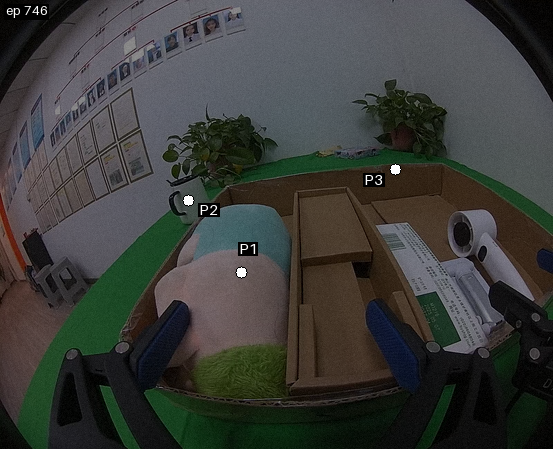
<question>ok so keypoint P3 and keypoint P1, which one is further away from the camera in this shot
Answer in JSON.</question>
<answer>{"answer": "keypoint P3"}</answer>
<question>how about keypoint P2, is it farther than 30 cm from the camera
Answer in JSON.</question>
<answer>{"answer": true}</answer>
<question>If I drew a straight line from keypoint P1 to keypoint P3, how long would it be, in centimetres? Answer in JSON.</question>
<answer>{"answer_cm": 35.9}</answer>
